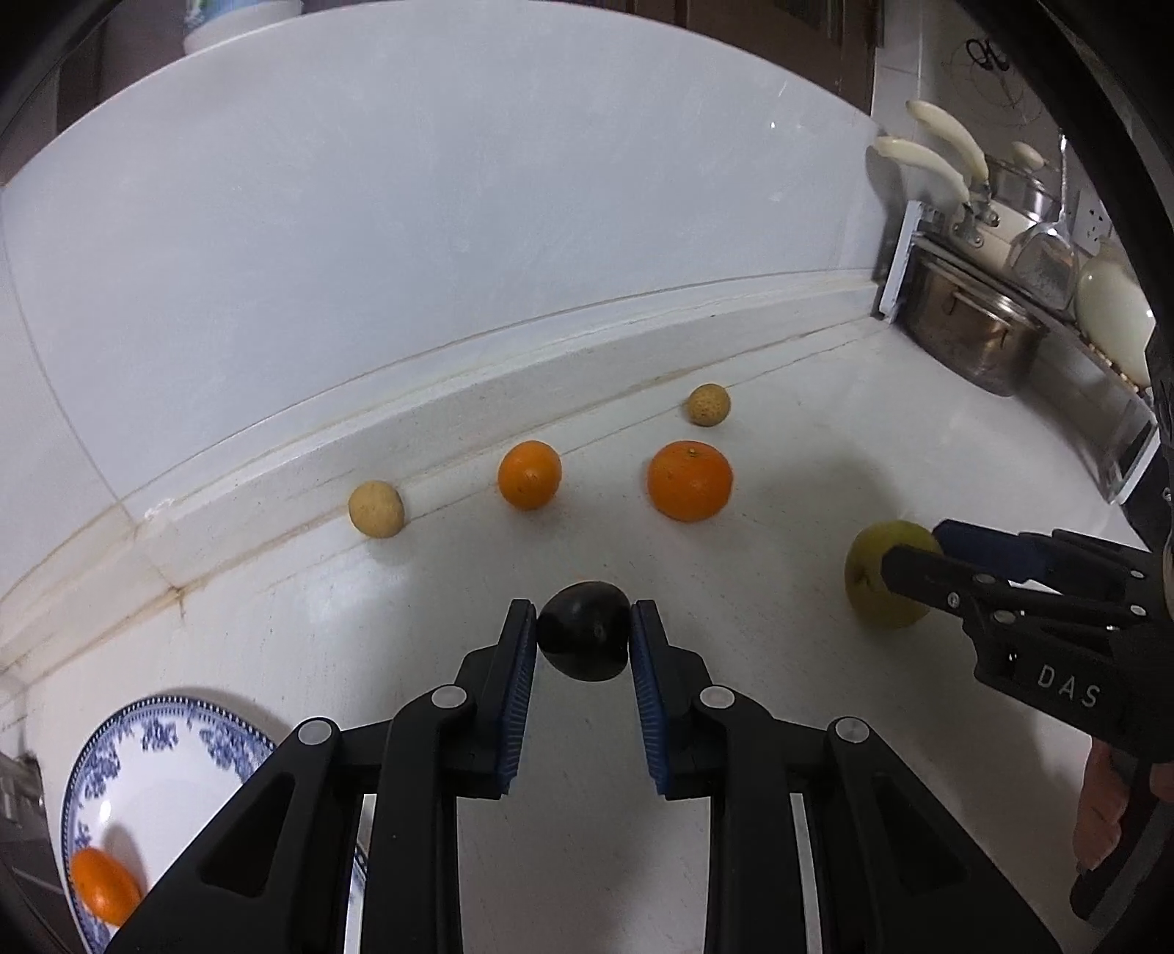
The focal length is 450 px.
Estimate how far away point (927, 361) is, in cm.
38.1
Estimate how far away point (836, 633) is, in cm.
17.3
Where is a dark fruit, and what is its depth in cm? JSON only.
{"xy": [585, 641], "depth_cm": 11.2}
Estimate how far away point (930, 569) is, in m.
0.121
